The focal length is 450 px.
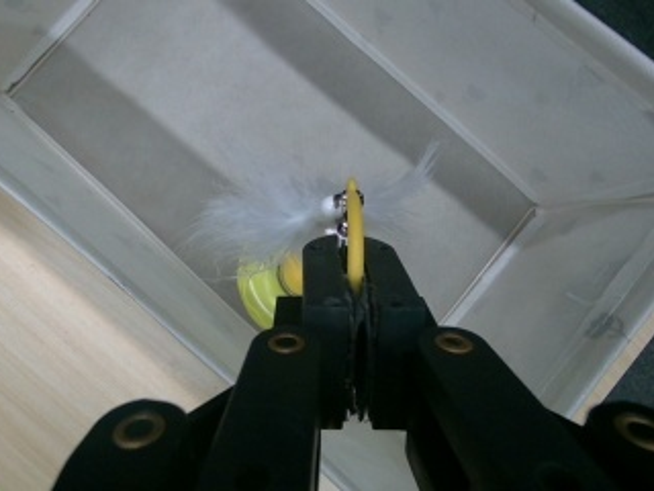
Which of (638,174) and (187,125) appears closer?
(638,174)

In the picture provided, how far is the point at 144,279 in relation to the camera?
254 mm

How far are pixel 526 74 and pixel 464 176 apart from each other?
12.1cm

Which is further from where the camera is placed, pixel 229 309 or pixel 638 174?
pixel 229 309

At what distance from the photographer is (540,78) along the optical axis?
314mm

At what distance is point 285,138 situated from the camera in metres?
0.417

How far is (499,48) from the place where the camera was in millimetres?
317

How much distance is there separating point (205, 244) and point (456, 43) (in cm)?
27.0

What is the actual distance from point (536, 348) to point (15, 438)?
1.457ft

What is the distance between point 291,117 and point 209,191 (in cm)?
10.4

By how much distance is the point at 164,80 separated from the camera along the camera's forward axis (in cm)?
41.0

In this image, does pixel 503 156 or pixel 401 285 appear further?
pixel 503 156

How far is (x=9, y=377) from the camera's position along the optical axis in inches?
15.44

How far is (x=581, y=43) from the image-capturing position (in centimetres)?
26.5

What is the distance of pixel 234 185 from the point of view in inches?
16.21

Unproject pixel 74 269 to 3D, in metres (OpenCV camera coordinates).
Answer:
(-0.235, 0.022, 0.402)

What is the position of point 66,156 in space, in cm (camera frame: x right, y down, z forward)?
(-24.2, -8.3, 40.0)
